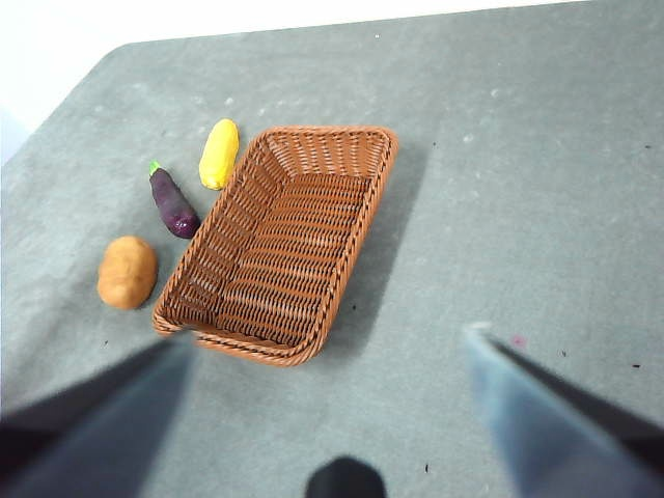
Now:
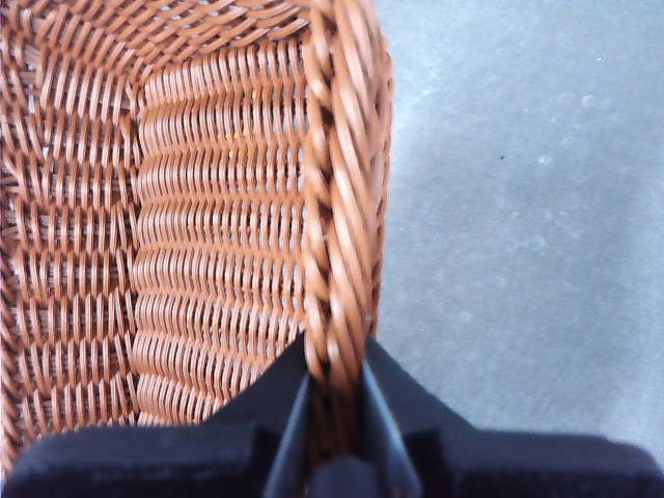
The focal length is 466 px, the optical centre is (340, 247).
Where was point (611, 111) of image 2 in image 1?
[515, 95]
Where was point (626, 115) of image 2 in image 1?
[527, 96]
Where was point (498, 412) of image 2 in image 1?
[459, 327]
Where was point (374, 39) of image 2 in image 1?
moved
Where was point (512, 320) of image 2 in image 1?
[459, 255]
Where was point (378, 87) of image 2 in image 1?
moved
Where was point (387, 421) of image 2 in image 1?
on the gripper
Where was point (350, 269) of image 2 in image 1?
moved
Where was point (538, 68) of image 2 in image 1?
[454, 80]
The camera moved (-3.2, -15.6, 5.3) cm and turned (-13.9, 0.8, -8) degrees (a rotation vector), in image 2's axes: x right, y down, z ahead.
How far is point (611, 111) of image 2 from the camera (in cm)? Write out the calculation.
In image 1: (515, 95)
Lens distortion: small
With the camera's turn undone = (515, 95) rotated by (13.9, -0.8, 8) degrees = (557, -12)
Parallax in y = -12 - 111 = -123 px
Pixels from centre = -12 - 247 = -259 px
Depth = (focal length * move down - pixels from centre * move ahead) / parallax = (466 * (-15.6) - (-259) * 5.3) / (-123) = (-7269.6 - (-1372.7)) / (-123) = -5896.9 / (-123) = 47.9 cm
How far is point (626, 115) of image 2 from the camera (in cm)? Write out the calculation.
In image 1: (527, 96)
Lens distortion: small
With the camera's turn undone = (527, 96) rotated by (13.9, -0.8, 8) degrees = (569, -9)
Parallax in y = -9 - 115 = -124 px
Pixels from centre = -9 - 247 = -256 px
Depth = (focal length * move down - pixels from centre * move ahead) / parallax = (466 * (-15.6) - (-256) * 5.3) / (-124) = (-7269.6 - (-1356.8)) / (-124) = -5912.8 / (-124) = 47.7 cm
